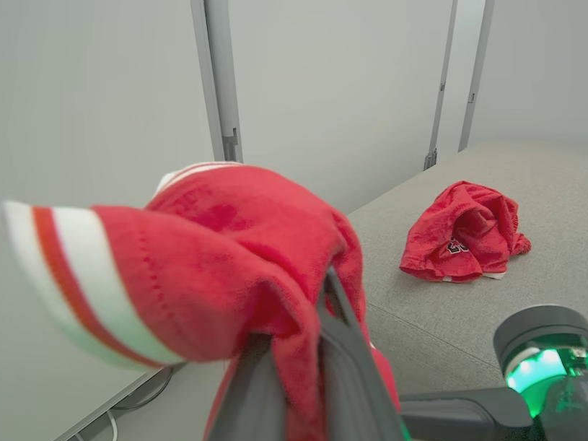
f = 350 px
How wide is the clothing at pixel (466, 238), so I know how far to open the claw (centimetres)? About 13.6 cm, judging by the image.
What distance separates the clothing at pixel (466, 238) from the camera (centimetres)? 48.5 cm.
